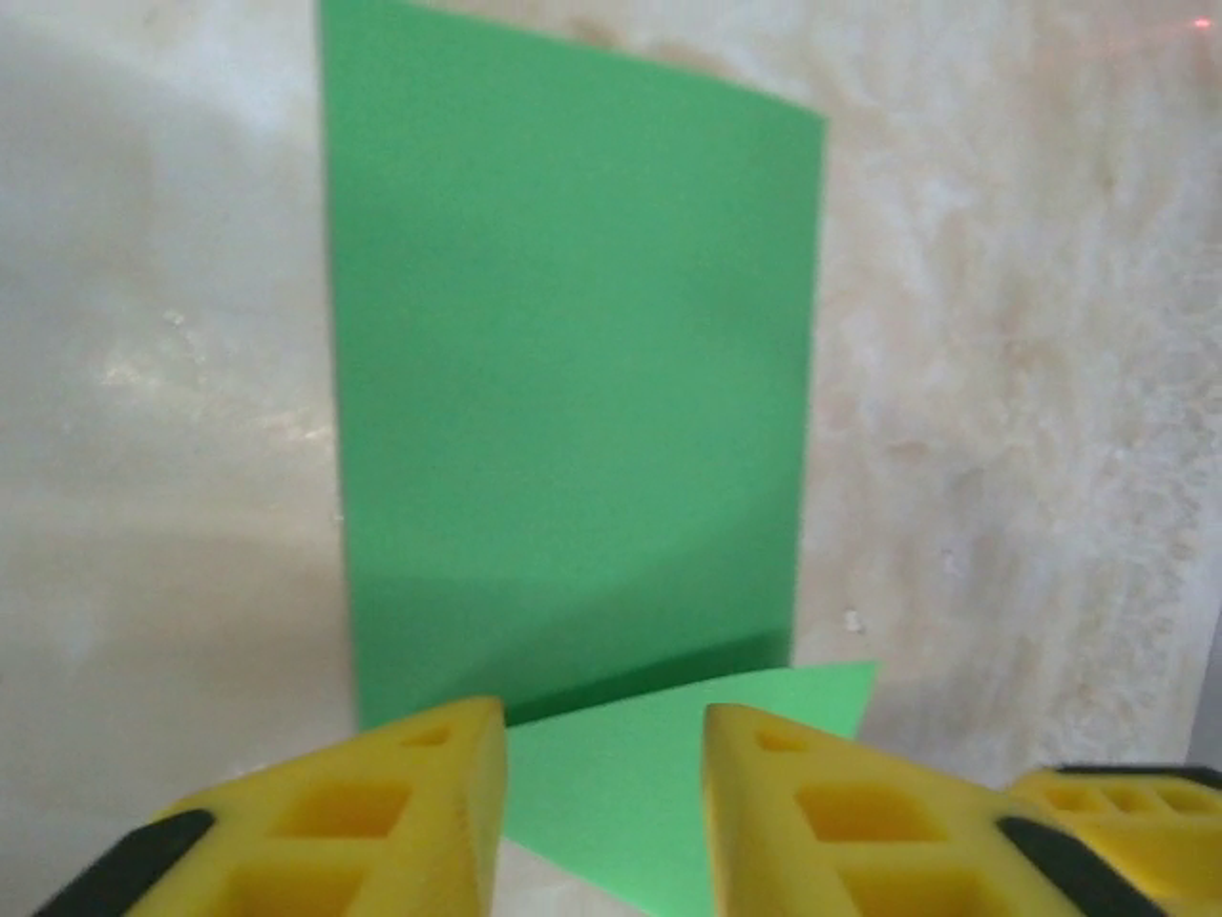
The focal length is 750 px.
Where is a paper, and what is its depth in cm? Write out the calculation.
Position in the image: (573, 383)
Opposite edges: (570, 44), (587, 703)
Span in pixels = √((587 − 570)² + (703 − 44)²) = 659 px
Real span ≈ 10.8 cm
Depth = focal length × real span / span in pixels = 750 × 10.8 / 659 = 12.3 cm
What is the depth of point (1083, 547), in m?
0.301
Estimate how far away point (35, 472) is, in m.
0.078
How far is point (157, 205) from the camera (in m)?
0.081
